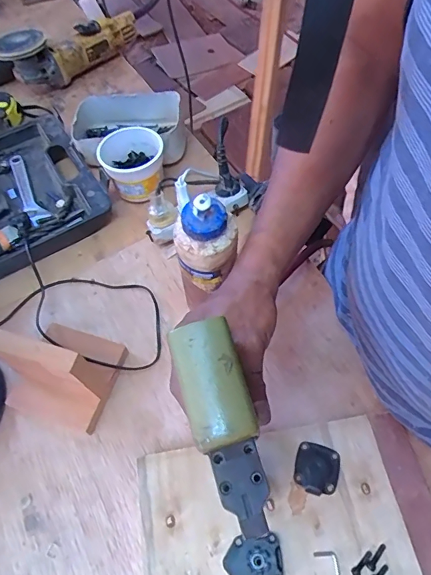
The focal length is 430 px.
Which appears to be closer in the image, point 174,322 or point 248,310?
point 248,310

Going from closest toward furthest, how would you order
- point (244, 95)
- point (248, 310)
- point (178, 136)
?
point (248, 310), point (178, 136), point (244, 95)

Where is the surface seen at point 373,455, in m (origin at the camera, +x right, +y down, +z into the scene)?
(0.162, 0.172, 0.451)

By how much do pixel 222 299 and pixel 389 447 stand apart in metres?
0.26

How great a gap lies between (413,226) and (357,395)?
295 mm

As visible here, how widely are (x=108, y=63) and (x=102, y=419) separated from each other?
0.72 meters

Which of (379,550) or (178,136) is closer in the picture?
(379,550)

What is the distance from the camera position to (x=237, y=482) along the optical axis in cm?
26.9

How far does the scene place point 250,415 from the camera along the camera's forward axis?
27.6 centimetres

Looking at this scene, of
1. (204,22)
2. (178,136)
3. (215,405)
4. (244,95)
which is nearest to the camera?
(215,405)

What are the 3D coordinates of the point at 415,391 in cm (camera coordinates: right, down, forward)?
(15.1, 7.8, 33.0)

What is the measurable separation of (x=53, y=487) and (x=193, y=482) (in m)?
0.15

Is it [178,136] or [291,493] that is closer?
[291,493]

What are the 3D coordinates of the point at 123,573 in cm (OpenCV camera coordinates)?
(-8.6, 26.7, 41.4)

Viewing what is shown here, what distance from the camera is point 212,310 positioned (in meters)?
0.35

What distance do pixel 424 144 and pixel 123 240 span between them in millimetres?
458

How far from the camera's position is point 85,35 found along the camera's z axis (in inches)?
31.22

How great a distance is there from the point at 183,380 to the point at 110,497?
0.778 ft

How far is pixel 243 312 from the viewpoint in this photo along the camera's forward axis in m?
0.34

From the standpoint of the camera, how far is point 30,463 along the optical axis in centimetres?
46.5

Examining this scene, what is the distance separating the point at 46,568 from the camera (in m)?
0.42

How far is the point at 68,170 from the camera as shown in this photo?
708 mm

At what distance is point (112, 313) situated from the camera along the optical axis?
553mm
